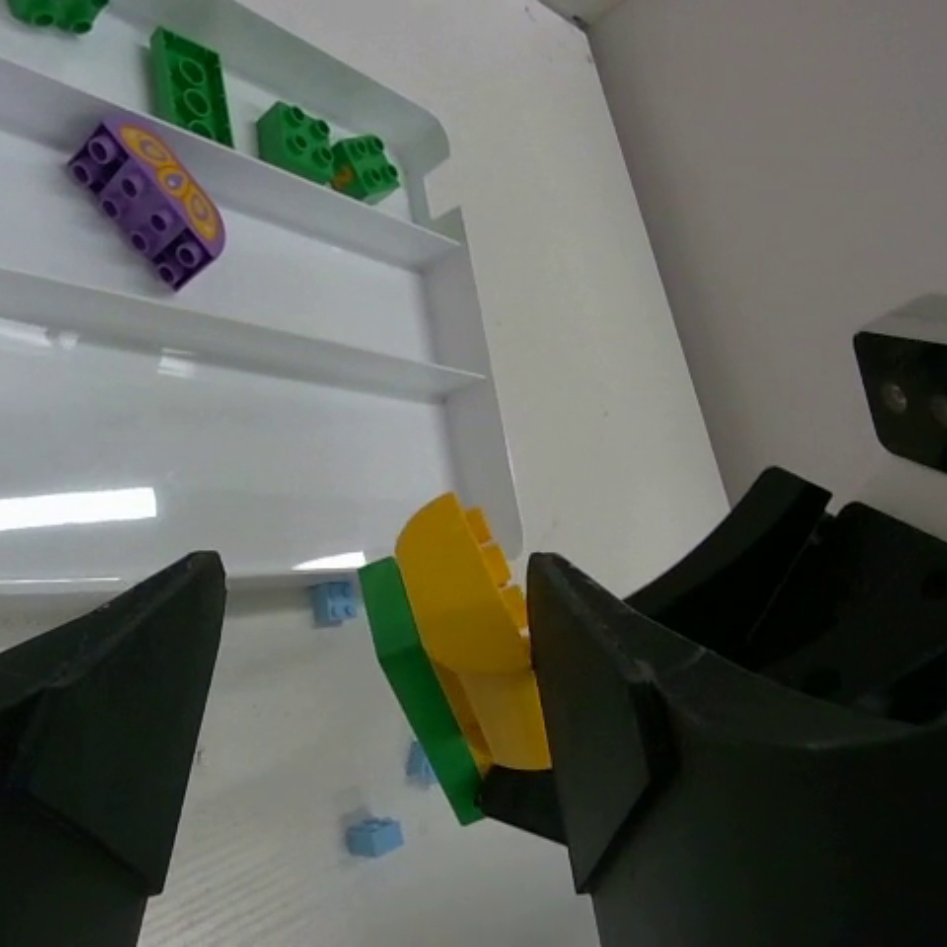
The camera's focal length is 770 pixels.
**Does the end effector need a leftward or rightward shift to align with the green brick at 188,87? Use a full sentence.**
To reach the green brick at 188,87, the hand has to go left.

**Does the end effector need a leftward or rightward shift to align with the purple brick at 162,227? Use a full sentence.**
To reach the purple brick at 162,227, the hand has to go left.

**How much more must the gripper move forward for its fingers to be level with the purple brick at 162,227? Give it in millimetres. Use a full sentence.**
Counting only the direction the gripper points, the purple brick at 162,227 is ahead of the jaw tips by 186 millimetres.

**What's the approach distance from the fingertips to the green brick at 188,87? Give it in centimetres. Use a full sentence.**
The approach-axis offset between the TCP and the green brick at 188,87 is 28 centimetres.

